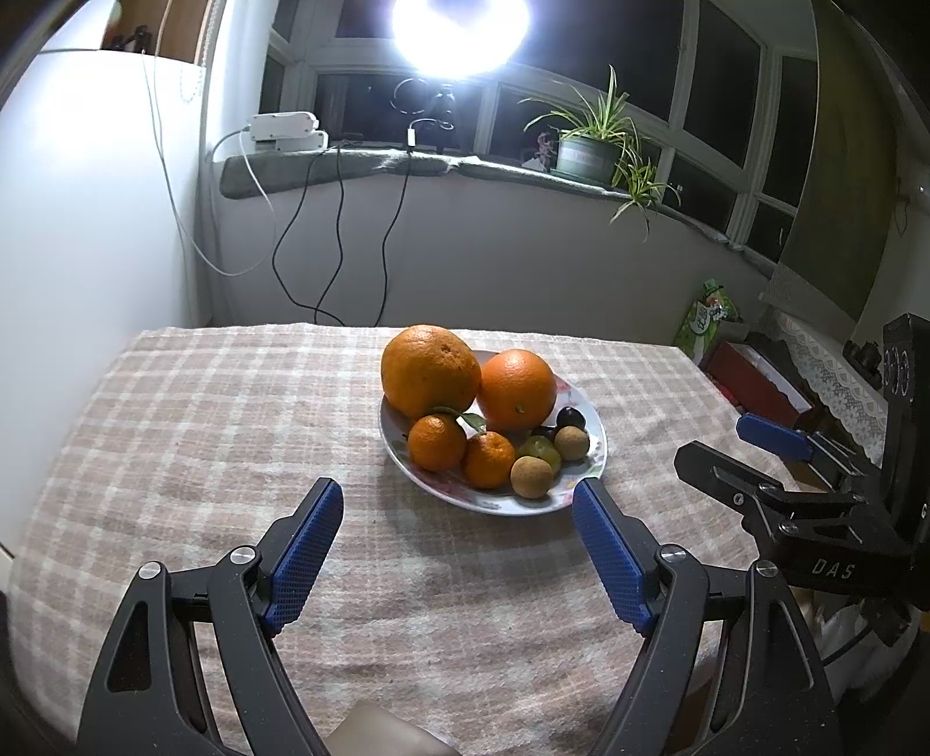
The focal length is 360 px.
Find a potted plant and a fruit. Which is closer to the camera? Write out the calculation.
Potted plant: at (602, 135), depth ≈ 57.0 cm
Fruit: at (518, 381), depth ≈ 25.4 cm
Comparison: 25.4 < 57.0
Closer: fruit
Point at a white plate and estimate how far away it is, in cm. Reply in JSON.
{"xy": [450, 487], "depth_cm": 22.0}
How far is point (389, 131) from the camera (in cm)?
110.2
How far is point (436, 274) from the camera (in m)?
0.664
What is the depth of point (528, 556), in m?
0.208
